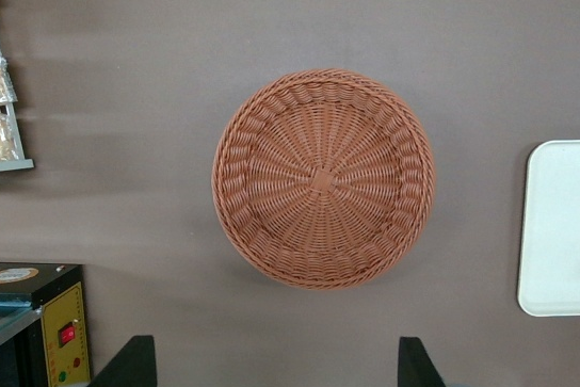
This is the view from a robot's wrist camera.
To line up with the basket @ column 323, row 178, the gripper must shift right.
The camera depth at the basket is 58.6 centimetres.
